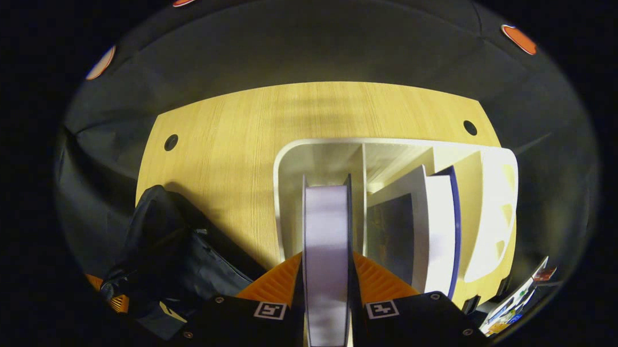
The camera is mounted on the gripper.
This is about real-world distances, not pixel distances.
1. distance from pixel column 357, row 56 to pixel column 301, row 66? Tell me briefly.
Just about 5.1 in.
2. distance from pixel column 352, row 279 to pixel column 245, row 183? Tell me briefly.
Just about 12.1 in.
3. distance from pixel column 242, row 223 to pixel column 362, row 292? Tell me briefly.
Just about 12.0 in.
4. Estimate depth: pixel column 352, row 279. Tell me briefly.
About 3.9 in.
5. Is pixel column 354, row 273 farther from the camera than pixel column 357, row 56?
nope
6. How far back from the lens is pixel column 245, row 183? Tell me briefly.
Maybe 14.1 in.
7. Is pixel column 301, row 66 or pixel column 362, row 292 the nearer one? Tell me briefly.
Looks like pixel column 362, row 292.
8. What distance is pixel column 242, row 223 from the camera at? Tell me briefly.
Close to 13.2 in.
